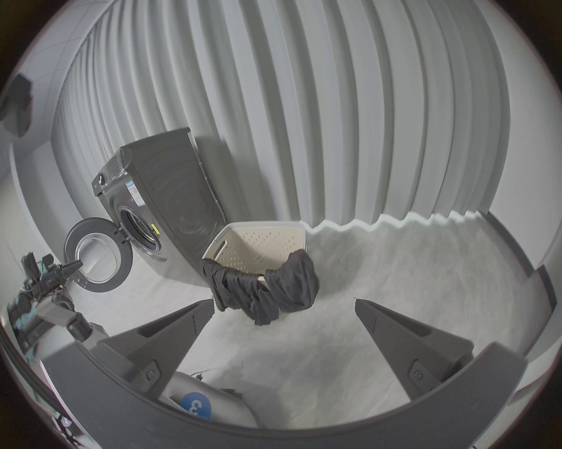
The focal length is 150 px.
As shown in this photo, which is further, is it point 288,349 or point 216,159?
point 216,159

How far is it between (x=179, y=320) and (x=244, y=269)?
77.4 centimetres

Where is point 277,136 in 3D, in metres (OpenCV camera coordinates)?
(-0.024, -0.472, 0.752)

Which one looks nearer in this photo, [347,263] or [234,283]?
[234,283]

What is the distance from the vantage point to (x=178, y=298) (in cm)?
80.3

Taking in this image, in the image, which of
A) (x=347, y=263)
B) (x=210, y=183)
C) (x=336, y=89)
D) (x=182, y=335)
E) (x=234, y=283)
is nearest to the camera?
(x=182, y=335)

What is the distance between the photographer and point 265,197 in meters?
1.06

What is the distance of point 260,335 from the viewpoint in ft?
1.91

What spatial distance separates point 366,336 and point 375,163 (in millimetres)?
858

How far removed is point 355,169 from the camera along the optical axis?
2.613ft

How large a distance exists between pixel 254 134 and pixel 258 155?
0.415 ft

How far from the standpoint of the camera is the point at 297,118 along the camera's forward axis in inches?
26.45

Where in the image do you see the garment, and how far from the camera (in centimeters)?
(258, 287), 47.2 centimeters

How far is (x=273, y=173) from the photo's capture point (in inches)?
35.44

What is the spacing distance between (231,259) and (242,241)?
10.4cm

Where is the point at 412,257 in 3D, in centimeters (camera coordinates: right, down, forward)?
(75.8, 19.5, 70.1)

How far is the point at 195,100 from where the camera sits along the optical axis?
2.174 feet

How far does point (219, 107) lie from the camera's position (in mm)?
663
